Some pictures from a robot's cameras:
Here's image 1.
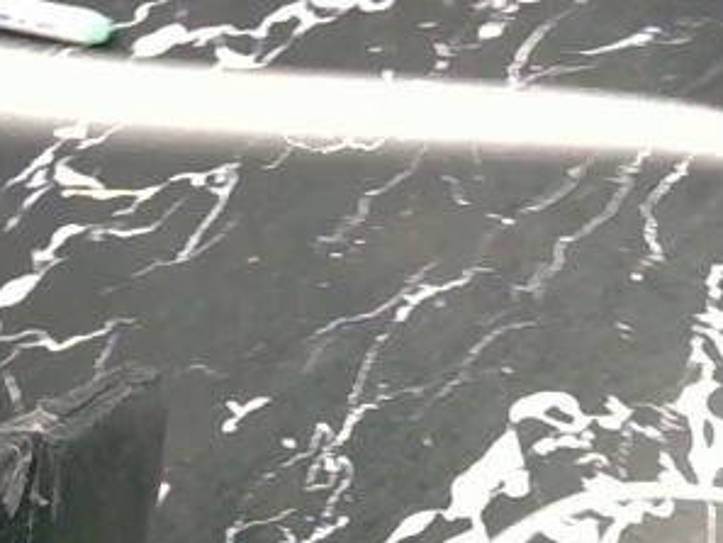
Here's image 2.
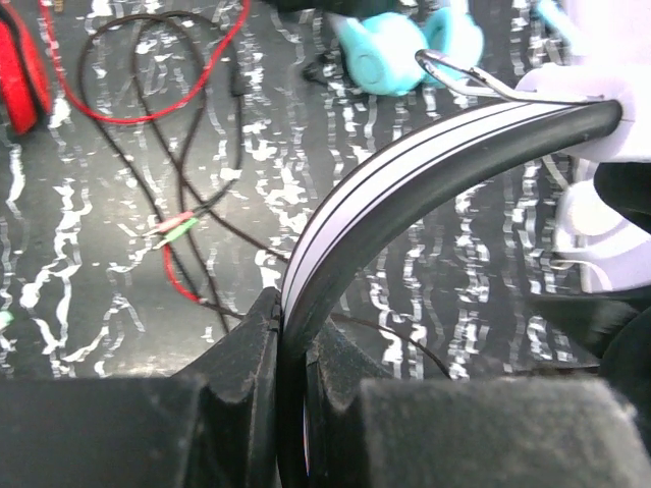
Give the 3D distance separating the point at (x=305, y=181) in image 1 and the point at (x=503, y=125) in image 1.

7.3 centimeters.

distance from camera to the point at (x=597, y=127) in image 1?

36.0 centimeters.

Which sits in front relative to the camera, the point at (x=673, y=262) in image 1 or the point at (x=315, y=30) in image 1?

The point at (x=673, y=262) in image 1.

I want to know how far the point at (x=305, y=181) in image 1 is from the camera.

38.1 centimeters.

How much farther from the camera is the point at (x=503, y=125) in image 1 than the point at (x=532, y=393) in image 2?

33.7 centimeters.

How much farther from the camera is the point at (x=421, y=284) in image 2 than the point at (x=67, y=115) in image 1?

13.8 centimeters.

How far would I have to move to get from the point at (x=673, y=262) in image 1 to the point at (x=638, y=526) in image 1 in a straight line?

8.6 centimeters.

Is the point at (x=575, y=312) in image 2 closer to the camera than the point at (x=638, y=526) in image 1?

No.

